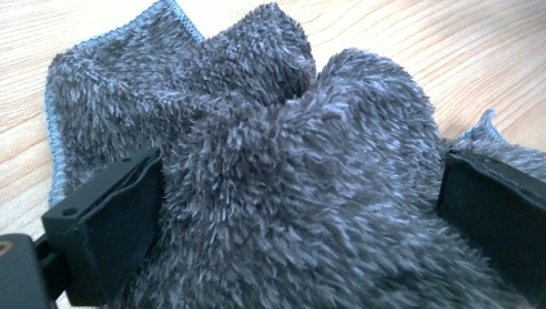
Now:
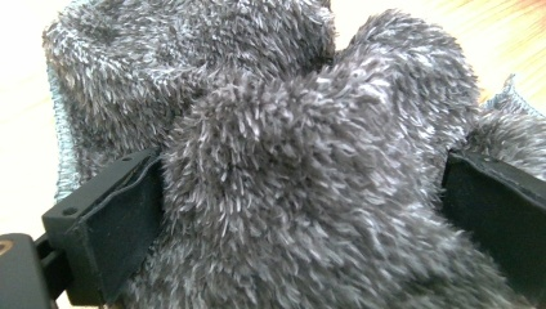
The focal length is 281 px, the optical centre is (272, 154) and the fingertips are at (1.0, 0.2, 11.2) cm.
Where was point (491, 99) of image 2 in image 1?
[468, 132]
